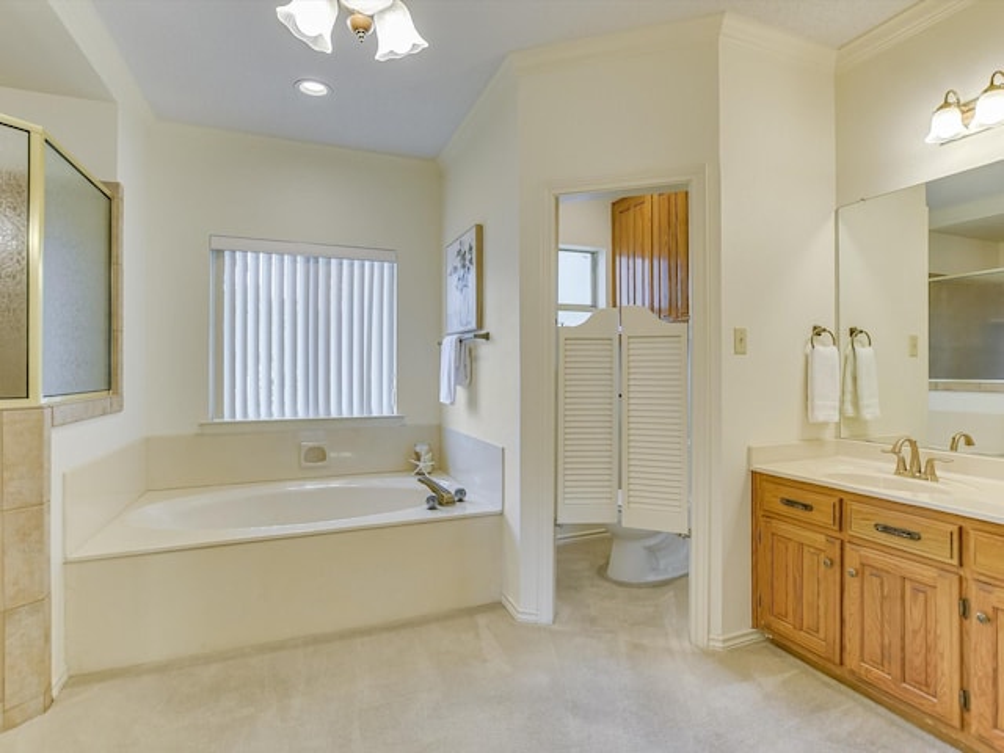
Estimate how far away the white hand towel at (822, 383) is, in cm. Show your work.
Opposite edges: (824, 344), (824, 423)
True size ≈ 35.3 cm
Apparent size = 423 − 344 = 79 px
Focal length ≈ 510 px
Distance from the camera = focal length × true size / apparent size = 510 × 35.3 / 79 = 227.9 cm
